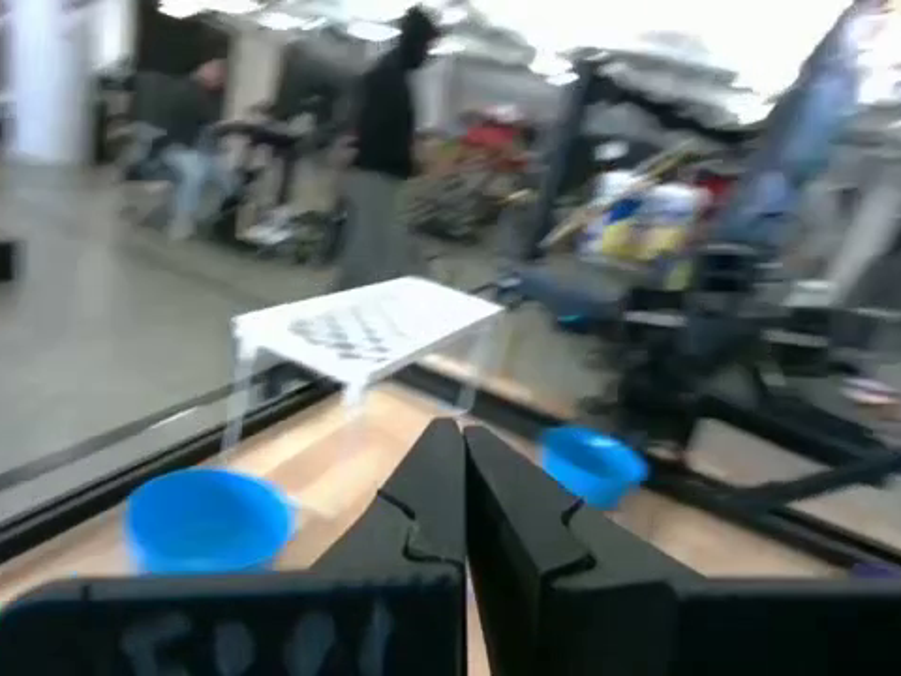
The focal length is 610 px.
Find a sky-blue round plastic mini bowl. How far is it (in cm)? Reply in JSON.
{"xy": [209, 517], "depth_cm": 46.6}
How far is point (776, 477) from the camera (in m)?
0.668
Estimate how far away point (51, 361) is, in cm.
234.1
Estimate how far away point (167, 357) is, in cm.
251.6
